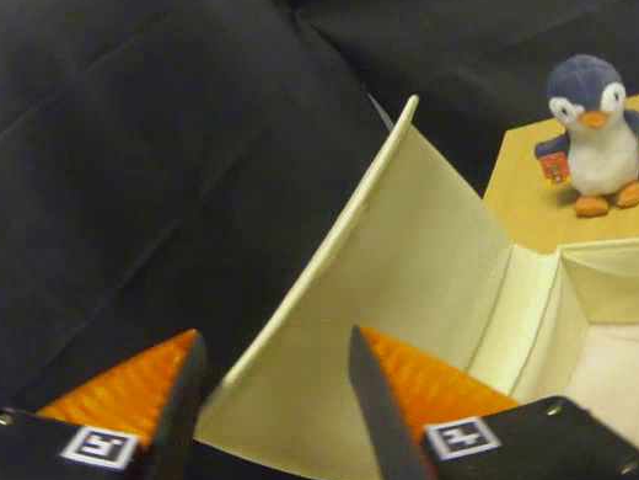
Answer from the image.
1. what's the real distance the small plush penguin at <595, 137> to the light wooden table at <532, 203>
23.3 centimetres
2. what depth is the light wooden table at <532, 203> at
61.9 centimetres
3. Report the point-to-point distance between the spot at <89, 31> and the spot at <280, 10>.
43.1 centimetres
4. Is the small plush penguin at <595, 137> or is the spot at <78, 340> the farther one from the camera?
The spot at <78, 340>
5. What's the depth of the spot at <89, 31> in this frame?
52.5 centimetres
